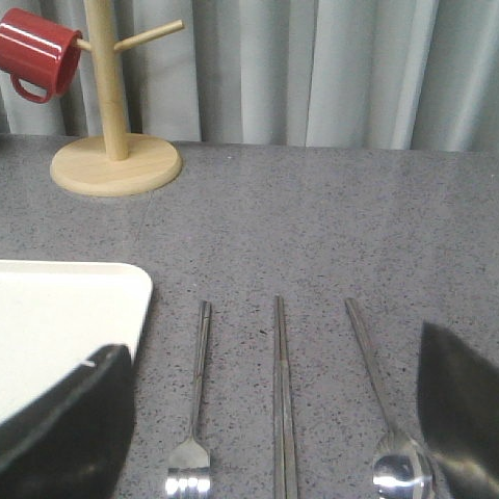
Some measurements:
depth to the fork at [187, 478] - 289 millimeters.
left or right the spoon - Right.
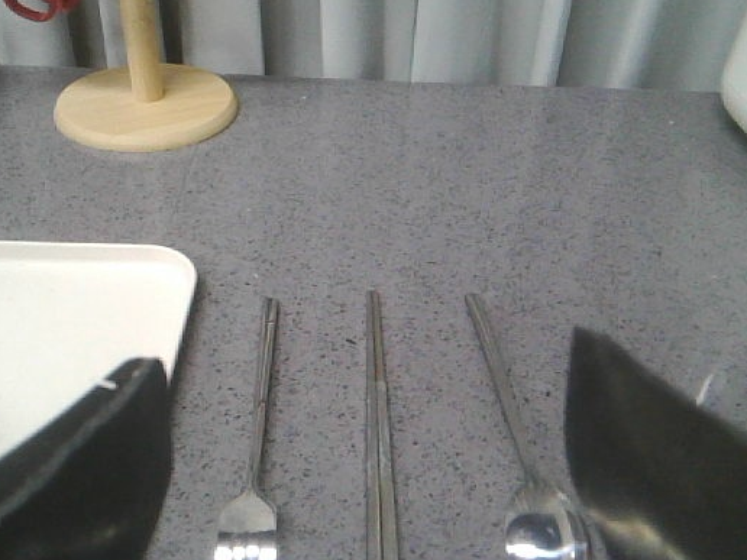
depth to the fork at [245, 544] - 288 millimeters.
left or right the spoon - Right.
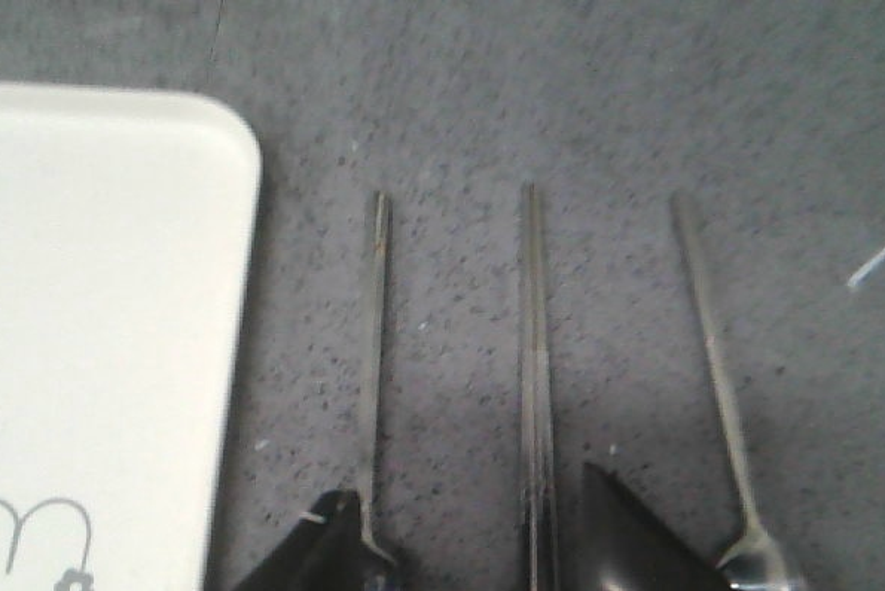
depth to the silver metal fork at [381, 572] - 226 millimeters.
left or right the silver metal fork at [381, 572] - Left.
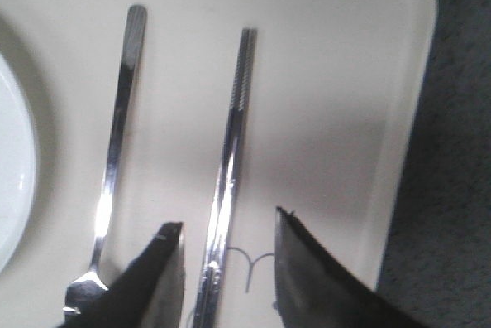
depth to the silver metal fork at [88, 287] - 212 millimeters.
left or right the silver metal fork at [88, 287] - Left.
